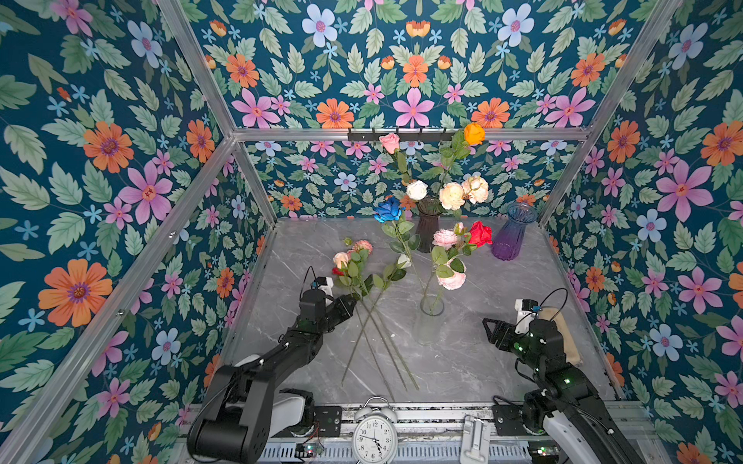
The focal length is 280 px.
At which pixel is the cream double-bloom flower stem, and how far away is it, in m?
(453, 195), 0.776 m
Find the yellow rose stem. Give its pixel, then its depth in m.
(474, 133), 0.861 m
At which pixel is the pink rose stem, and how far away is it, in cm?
(390, 142), 84.5 cm
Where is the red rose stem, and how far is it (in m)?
(480, 234), 0.595 m
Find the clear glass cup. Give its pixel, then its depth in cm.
(431, 309), 79.2 cm
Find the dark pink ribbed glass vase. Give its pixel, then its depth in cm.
(428, 208), 93.0 cm
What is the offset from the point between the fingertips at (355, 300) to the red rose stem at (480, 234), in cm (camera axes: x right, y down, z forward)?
30.2, -19.5, -30.2
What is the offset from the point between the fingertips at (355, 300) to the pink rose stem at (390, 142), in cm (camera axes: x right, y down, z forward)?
11.0, -48.2, -5.1
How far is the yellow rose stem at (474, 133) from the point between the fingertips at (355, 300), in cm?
63.1
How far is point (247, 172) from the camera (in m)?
1.033
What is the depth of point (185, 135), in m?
0.764
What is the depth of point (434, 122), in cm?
92.7
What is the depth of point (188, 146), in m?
0.773
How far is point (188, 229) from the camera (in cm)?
78.0
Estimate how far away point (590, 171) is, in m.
0.973
